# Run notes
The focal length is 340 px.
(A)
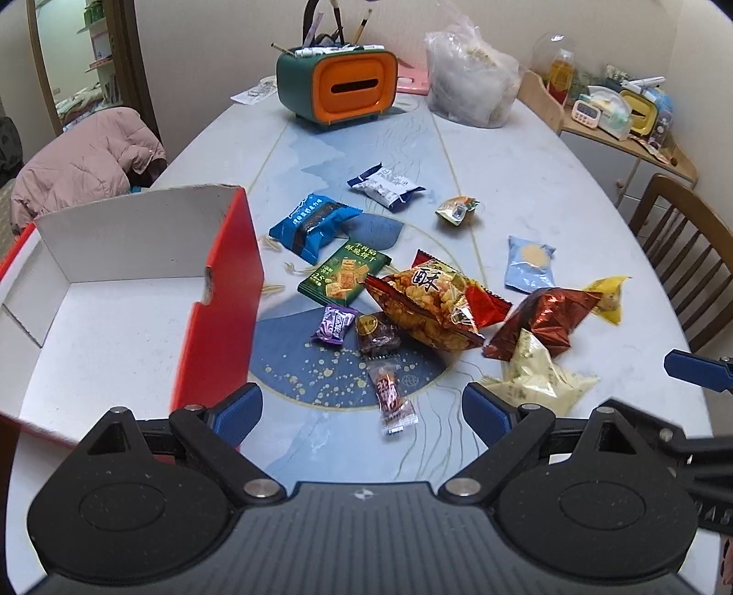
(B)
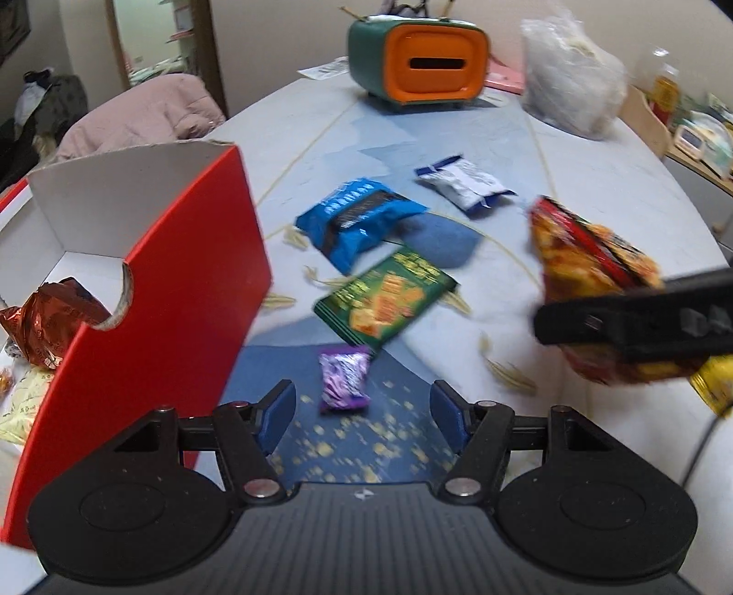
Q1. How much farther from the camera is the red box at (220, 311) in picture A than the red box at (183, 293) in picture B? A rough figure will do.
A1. 7 cm

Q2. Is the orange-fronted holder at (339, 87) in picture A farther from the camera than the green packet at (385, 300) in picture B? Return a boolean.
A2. true

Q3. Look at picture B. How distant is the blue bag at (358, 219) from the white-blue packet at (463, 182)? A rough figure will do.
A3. 12 cm

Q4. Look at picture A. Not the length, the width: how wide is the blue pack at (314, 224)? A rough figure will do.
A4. 5 cm

